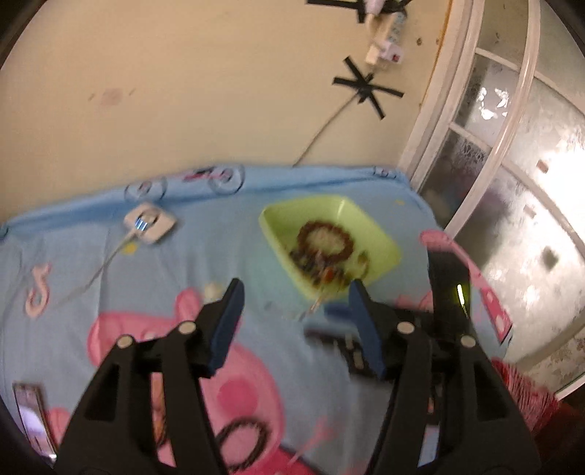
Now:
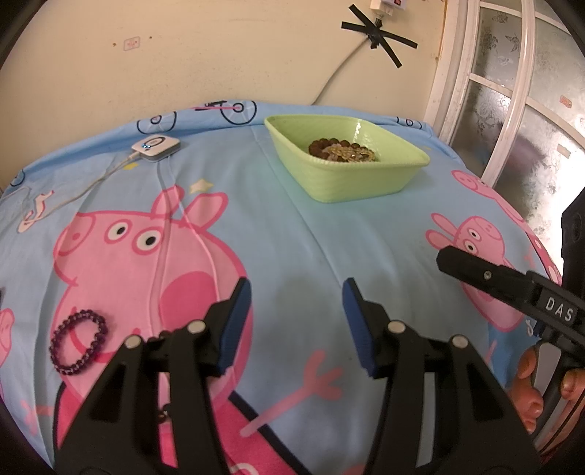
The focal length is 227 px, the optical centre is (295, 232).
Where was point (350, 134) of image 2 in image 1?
[333, 215]
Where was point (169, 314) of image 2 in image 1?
[229, 408]
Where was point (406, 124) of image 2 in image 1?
[381, 176]
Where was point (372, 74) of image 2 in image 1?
[355, 129]
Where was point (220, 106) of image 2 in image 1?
[210, 174]
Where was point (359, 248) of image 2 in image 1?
hidden
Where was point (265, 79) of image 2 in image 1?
[252, 141]
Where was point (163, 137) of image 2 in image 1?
[156, 211]
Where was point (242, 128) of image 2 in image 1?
[231, 199]
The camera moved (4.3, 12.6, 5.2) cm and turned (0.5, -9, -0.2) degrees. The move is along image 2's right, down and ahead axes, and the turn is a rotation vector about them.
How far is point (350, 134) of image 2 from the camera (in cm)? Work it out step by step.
Match in image 1: (333, 215)
Lens distortion: too large to triangulate
Estimated depth ≈ 33.0 cm
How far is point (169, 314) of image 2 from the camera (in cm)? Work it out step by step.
Match in image 1: (229, 408)
Lens distortion: too large to triangulate
Estimated depth ≈ 12.4 cm
